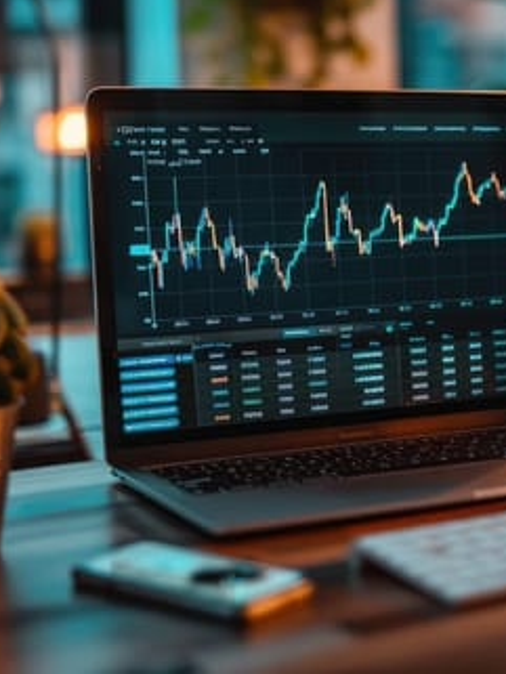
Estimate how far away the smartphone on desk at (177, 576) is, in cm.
80.4
